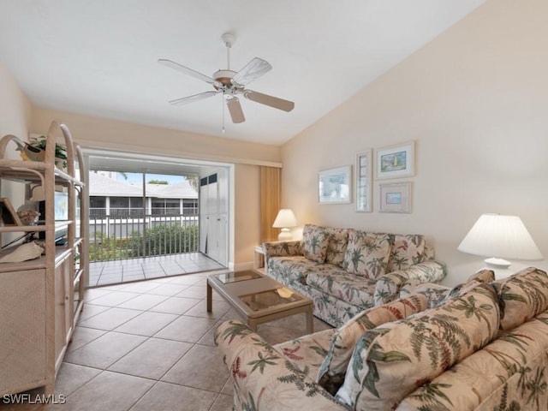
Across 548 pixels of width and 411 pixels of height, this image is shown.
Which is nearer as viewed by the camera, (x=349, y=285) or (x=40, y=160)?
(x=40, y=160)

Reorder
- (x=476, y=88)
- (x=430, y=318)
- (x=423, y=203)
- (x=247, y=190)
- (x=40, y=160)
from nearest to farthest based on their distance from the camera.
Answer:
(x=430, y=318)
(x=40, y=160)
(x=476, y=88)
(x=423, y=203)
(x=247, y=190)

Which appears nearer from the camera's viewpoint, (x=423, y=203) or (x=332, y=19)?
(x=332, y=19)

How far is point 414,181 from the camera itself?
2.71 meters

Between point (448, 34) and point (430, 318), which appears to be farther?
point (448, 34)

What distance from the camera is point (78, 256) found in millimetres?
2805

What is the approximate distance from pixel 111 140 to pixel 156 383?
3060mm

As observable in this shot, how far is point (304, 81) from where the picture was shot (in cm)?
297

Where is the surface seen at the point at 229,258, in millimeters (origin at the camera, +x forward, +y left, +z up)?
(4586, 801, -957)

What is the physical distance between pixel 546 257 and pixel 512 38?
1.74 m

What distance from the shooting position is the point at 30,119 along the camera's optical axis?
2.99 meters

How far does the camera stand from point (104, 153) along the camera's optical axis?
3.48 meters

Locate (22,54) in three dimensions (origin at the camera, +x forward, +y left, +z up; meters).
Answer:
(2.23, 2.22, 1.33)

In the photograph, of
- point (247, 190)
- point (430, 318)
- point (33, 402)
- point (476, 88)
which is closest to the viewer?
point (430, 318)

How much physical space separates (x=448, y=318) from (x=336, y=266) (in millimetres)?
2307

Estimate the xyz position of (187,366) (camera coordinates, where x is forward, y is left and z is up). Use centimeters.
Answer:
(184, 63, -118)

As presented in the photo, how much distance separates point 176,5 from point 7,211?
1843mm

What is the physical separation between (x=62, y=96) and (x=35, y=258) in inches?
89.1

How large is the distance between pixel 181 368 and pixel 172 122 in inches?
122

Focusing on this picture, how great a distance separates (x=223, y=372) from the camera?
1.79 meters

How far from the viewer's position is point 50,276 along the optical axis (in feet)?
4.96

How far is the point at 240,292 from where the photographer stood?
86.8 inches

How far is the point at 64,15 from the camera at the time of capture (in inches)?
75.2
